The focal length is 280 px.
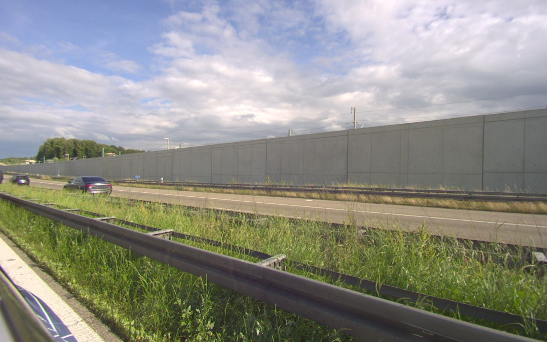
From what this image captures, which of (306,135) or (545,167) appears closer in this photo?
(545,167)

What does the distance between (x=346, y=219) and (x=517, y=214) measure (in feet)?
27.3

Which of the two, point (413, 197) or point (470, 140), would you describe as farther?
point (470, 140)

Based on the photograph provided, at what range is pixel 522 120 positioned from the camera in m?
18.3

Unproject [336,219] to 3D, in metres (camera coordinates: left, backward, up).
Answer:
(-2.44, -10.29, -1.74)

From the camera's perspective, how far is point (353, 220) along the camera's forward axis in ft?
33.4

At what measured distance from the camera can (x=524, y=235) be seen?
298 inches

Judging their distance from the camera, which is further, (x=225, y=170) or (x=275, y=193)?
(x=225, y=170)

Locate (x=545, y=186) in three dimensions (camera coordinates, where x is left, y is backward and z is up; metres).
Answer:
(-17.07, -17.56, -0.97)

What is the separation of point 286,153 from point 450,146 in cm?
1504

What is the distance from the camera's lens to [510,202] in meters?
13.9

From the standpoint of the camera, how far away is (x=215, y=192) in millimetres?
28448

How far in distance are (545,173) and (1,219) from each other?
2670cm

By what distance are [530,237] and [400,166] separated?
1632cm

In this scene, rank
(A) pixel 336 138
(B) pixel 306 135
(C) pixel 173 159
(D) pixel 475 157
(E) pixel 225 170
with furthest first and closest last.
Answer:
(C) pixel 173 159, (E) pixel 225 170, (B) pixel 306 135, (A) pixel 336 138, (D) pixel 475 157

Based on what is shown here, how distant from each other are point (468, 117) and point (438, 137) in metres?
2.26

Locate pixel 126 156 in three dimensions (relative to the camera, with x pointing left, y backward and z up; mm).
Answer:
(28704, -56955, 2668)

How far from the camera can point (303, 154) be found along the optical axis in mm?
29261

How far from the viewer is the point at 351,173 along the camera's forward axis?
25.8m

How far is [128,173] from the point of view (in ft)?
184

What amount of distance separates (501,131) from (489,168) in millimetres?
2482

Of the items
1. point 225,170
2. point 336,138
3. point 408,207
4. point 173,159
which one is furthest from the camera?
point 173,159

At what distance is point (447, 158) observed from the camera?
20953 millimetres
